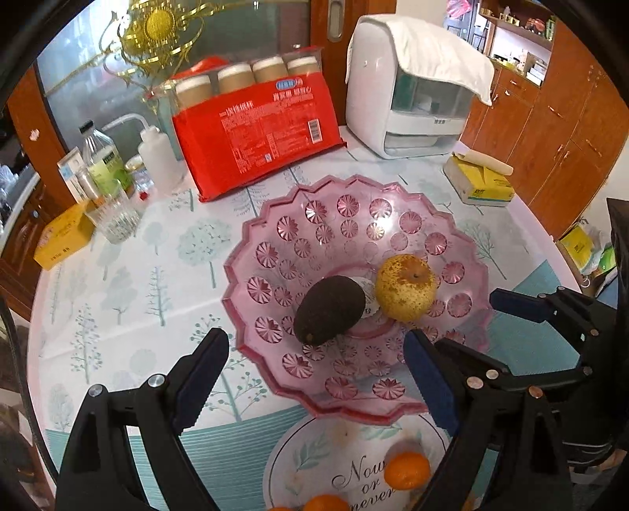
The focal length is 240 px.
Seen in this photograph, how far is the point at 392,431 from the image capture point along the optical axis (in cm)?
20.0

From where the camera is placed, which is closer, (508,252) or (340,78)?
(508,252)

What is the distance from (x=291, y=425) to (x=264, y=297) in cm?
13.6

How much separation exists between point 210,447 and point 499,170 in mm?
637

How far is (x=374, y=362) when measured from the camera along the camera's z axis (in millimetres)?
224

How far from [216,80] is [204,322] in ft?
1.147

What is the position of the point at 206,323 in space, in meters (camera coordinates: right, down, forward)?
(-0.125, 0.067, 0.261)

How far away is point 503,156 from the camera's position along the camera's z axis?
4.245 ft

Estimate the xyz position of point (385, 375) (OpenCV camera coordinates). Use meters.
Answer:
(0.068, 0.102, 0.204)

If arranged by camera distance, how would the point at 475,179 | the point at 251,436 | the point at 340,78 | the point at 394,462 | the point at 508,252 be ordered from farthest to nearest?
the point at 340,78 > the point at 475,179 > the point at 508,252 > the point at 251,436 > the point at 394,462

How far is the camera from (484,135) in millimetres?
1387

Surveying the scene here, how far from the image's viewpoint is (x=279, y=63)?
29.6 centimetres

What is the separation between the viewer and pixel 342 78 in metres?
0.422

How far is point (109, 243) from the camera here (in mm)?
324

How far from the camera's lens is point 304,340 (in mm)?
213

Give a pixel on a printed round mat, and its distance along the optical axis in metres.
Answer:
(314, 460), 0.185 metres

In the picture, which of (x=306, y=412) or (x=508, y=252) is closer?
(x=306, y=412)

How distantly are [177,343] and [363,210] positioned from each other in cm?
28.7
